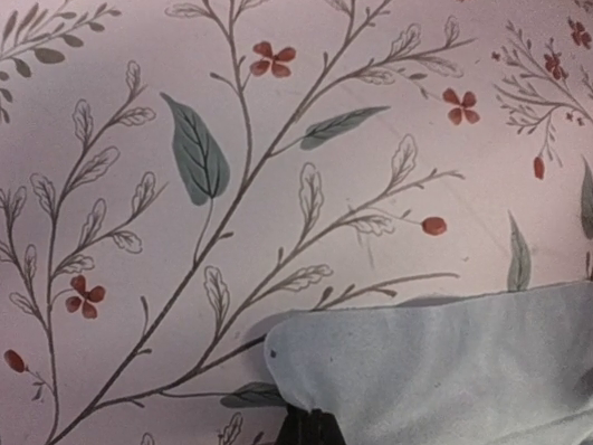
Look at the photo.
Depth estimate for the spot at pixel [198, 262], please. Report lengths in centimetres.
9.8cm
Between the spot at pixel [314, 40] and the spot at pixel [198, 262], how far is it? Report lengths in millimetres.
75mm
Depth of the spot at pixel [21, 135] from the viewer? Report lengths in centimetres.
9.6cm
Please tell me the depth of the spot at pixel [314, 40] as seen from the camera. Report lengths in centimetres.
11.0cm
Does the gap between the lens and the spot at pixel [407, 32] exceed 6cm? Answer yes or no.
Yes
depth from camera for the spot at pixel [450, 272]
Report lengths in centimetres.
10.6cm
